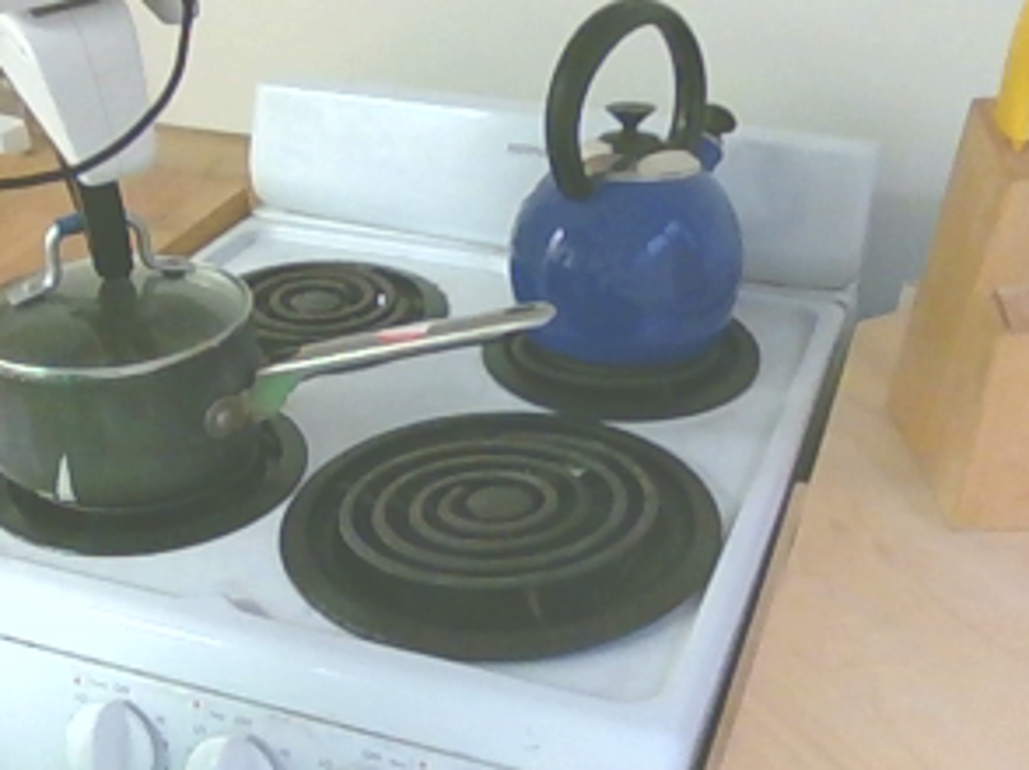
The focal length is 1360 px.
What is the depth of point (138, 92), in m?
0.60
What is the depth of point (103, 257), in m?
0.73
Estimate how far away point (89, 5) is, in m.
0.58
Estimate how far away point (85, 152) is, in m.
0.60
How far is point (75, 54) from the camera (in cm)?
58.0
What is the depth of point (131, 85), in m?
0.59
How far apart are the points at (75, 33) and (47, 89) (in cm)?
2.7
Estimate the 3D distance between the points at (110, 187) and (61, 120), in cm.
11.2
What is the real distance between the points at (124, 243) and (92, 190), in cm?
3.8
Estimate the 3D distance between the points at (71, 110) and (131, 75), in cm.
3.0
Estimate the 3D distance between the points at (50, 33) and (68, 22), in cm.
0.9
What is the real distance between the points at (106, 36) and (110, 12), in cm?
1.1
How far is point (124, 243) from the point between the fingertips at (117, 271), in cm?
2.4
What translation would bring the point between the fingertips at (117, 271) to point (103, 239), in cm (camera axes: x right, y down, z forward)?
0.0, -1.2, -2.6
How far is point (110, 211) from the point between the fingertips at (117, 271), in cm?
4.4
